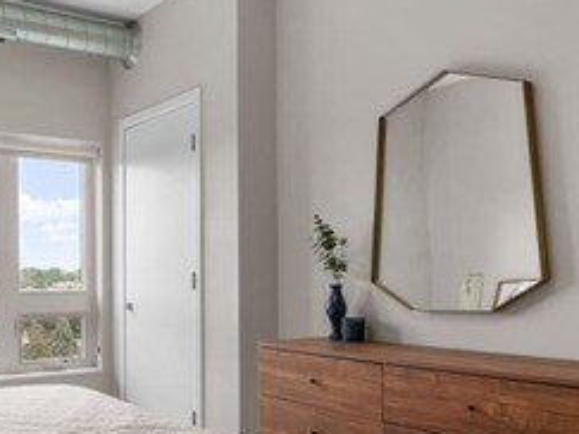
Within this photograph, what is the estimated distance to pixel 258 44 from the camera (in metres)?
3.75

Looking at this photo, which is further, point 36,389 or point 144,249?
point 144,249

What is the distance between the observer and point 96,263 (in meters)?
4.59

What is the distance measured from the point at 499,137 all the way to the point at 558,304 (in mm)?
651

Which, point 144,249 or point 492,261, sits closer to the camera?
point 492,261

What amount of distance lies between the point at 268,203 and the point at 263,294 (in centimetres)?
48

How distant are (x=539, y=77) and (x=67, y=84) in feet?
9.60

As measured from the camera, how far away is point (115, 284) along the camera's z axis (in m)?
4.50

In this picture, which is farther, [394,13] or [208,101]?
[208,101]

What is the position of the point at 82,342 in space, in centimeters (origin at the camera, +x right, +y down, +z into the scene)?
(-143, 86, 455)

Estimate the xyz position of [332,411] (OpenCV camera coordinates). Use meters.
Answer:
(0.15, 0.76, 2.72)

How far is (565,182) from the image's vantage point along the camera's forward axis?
8.55ft

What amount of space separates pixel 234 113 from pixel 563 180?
167cm

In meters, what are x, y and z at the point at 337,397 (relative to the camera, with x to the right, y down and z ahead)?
(0.17, 0.70, 2.71)

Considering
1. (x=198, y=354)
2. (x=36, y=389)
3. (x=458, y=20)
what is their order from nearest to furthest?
(x=36, y=389)
(x=458, y=20)
(x=198, y=354)

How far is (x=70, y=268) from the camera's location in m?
4.54

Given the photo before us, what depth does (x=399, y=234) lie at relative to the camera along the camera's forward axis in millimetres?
3127

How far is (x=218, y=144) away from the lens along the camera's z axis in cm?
374

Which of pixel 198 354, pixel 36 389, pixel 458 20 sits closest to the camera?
pixel 36 389

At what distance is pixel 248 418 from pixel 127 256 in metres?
1.43

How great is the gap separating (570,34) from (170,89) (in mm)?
2235

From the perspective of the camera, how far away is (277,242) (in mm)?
3739

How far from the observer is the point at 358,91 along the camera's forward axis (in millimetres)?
3367
